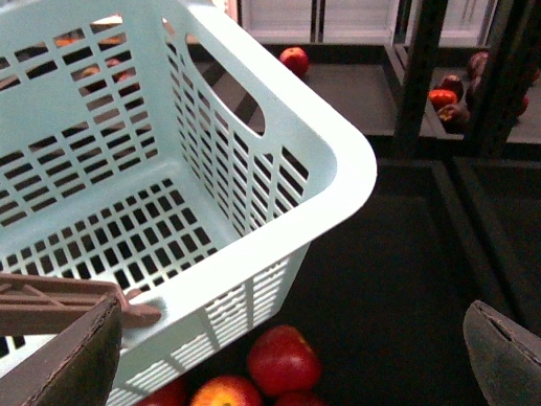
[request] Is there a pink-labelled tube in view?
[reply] no
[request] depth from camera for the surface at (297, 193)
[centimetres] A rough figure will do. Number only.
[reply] 25
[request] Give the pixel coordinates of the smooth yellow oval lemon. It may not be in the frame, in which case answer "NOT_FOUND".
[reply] NOT_FOUND
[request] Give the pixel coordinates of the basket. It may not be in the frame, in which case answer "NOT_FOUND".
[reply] (341, 162)
